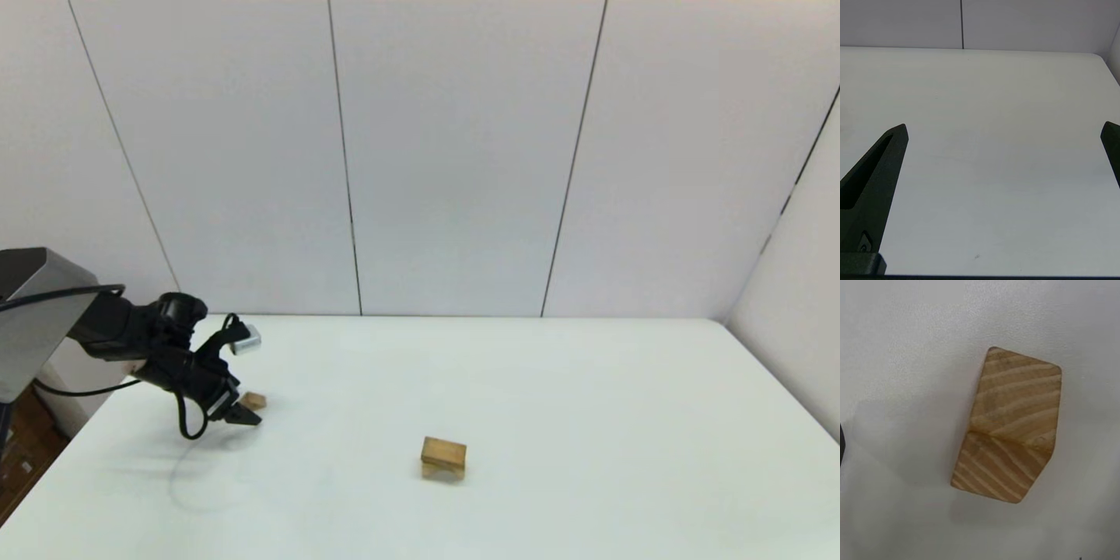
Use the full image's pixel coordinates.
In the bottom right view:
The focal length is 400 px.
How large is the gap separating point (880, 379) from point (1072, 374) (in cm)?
6.2

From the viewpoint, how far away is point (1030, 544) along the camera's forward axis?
136 millimetres

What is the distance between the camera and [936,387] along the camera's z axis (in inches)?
5.10

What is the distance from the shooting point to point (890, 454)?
5.19 inches

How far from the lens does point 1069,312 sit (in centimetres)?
12.7

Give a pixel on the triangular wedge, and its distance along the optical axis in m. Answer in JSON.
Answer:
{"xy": [1009, 425], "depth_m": 0.110}

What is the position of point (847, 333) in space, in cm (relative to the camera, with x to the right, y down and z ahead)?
(-4.2, -2.7, 12.7)

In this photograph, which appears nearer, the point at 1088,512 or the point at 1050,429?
the point at 1050,429

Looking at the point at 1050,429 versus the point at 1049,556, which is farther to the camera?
the point at 1049,556

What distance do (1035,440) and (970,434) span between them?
0.018 metres

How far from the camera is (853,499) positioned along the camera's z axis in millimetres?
133

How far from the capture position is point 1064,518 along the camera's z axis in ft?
0.442

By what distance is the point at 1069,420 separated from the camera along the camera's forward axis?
0.131 metres

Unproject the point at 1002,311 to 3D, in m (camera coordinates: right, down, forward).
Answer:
(0.007, -0.034, 0.127)

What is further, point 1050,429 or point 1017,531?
point 1017,531

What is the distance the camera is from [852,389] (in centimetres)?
12.9

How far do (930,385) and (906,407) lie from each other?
0.011m
